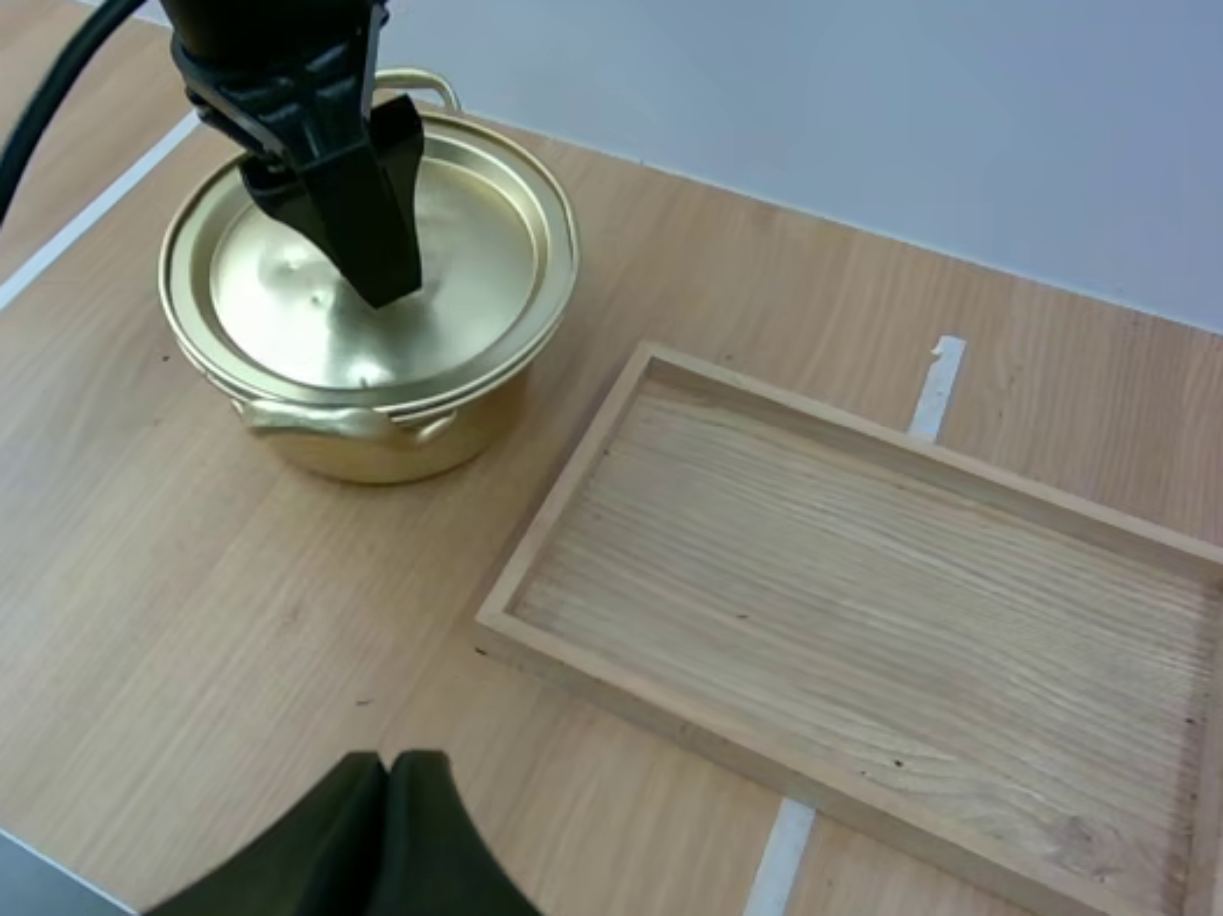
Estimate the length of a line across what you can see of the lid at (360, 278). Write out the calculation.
Real size ≈ 16.6 cm
Edges: (174, 327), (571, 224)
Apparent size = sqrt((571 - 174)^2 + (327 - 224)^2) = 410 px
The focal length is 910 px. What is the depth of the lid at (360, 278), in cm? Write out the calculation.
Depth = focal length * real size / apparent size = 910 * 16.6 / 410 = 36.8 cm
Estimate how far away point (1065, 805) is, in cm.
31.3
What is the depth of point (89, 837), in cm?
32.3
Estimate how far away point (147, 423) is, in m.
0.42
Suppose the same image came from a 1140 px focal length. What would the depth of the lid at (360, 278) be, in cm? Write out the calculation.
Depth = focal length * real size / apparent size = 1140 * 16.6 / 410 = 46.2 cm
